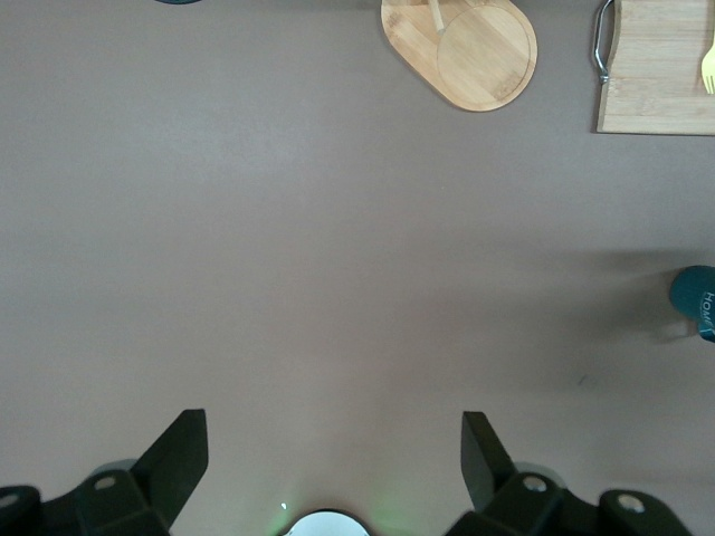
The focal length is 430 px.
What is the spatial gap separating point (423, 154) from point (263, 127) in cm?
22.4

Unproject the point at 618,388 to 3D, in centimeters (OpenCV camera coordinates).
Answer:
(38.8, 17.4, 64.8)

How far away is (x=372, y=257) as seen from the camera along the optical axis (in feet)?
2.05

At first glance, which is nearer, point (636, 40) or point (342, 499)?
point (636, 40)

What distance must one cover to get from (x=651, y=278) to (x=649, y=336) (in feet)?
0.29

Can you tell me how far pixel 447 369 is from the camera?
0.65 metres

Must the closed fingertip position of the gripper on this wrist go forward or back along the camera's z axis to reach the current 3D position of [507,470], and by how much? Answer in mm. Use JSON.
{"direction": "back", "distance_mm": 49}

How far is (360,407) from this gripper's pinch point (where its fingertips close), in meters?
0.53

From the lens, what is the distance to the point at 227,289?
641 millimetres

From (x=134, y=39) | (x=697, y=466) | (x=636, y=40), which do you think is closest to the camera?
(x=636, y=40)

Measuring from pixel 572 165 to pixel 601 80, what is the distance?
11.1 centimetres

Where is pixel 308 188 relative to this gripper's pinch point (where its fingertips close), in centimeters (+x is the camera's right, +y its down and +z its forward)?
(-6.3, -18.1, 44.3)

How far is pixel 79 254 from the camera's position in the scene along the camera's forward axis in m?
0.64

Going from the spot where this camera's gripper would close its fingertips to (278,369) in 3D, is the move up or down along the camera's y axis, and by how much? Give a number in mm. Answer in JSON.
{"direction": "down", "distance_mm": 85}

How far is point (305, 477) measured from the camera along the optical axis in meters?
0.70

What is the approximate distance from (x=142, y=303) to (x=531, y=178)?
59.4 centimetres

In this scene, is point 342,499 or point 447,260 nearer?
point 447,260

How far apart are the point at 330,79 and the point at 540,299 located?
426 mm

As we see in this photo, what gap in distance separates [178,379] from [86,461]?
227 millimetres

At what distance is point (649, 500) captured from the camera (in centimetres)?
9.5

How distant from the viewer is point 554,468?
2.225 feet

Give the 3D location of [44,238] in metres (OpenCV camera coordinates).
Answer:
(-0.470, -0.051, 0.637)

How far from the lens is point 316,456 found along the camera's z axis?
0.69 m

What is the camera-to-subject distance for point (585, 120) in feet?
1.89

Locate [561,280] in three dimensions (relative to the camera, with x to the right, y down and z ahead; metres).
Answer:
(0.288, 0.011, 0.620)

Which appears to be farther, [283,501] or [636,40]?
[283,501]

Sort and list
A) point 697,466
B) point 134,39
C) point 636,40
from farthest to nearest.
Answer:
1. point 697,466
2. point 134,39
3. point 636,40
